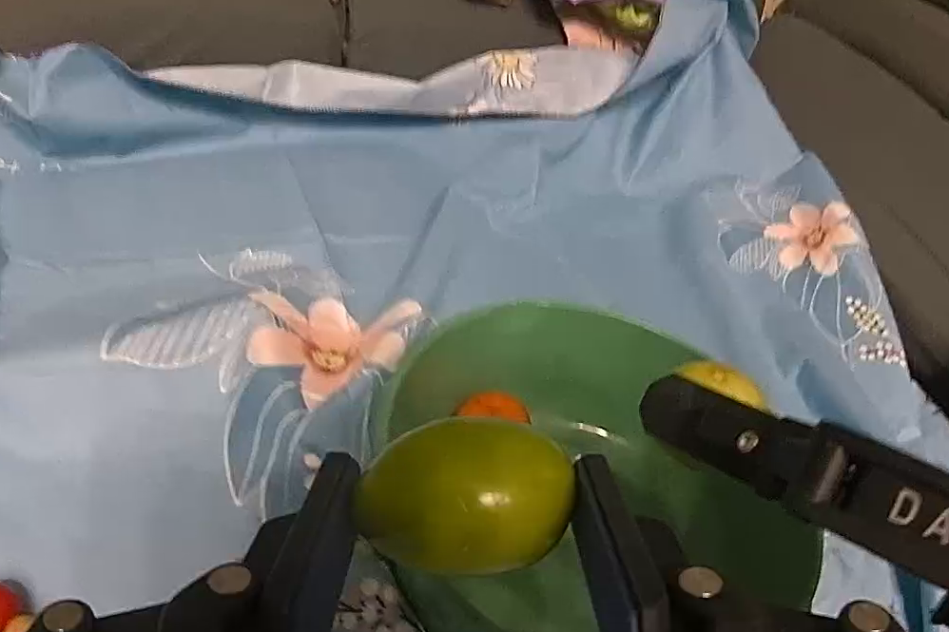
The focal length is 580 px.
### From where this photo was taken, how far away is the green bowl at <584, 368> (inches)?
around 12.5 in

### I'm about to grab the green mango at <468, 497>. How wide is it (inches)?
around 1.7 in

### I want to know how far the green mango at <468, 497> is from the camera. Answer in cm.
around 10.0 cm

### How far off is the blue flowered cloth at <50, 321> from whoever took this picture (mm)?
around 271 mm

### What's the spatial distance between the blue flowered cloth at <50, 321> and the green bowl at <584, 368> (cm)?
around 30.9 cm

